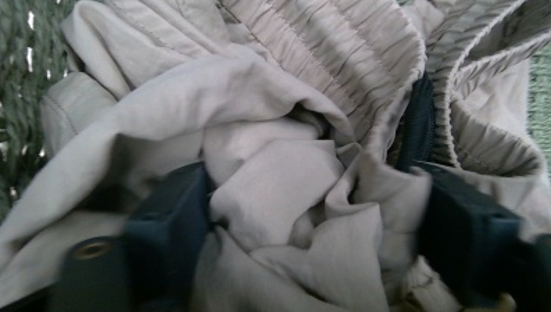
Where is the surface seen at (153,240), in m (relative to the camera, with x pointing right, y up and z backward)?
(-0.027, -0.019, -0.067)

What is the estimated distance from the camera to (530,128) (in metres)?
0.178

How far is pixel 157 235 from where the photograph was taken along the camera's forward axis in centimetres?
6.7

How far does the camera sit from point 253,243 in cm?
8.8

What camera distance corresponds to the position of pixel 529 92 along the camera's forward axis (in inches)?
6.92

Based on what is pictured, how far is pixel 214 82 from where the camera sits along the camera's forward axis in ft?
0.295

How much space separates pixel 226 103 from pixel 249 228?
0.039m

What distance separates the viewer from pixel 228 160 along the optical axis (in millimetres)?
98

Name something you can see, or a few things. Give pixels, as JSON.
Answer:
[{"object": "crumpled beige garment", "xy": [264, 83]}]

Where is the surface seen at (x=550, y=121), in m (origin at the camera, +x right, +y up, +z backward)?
(0.166, 0.021, -0.179)

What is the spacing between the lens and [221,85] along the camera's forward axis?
0.299 feet

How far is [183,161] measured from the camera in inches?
3.95
